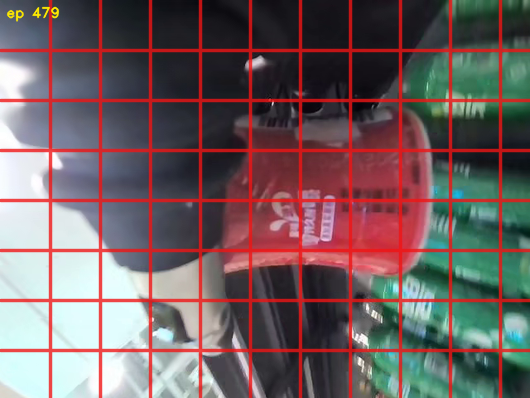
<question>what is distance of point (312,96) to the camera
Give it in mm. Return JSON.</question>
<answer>{"value_mm": 133}</answer>
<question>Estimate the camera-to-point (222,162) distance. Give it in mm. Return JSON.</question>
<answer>{"value_mm": 61}</answer>
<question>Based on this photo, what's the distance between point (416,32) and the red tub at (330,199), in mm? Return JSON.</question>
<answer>{"value_mm": 61}</answer>
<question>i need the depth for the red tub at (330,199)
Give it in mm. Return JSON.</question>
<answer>{"value_mm": 99}</answer>
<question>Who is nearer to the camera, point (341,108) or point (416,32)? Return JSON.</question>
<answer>{"value": "point (416,32)"}</answer>
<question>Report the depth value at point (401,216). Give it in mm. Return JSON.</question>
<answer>{"value_mm": 97}</answer>
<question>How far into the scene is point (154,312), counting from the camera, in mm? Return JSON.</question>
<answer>{"value_mm": 81}</answer>
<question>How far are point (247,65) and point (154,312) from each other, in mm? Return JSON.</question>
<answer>{"value_mm": 78}</answer>
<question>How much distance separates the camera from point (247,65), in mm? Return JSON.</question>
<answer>{"value_mm": 62}</answer>
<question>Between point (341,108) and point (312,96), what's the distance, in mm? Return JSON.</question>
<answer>{"value_mm": 24}</answer>
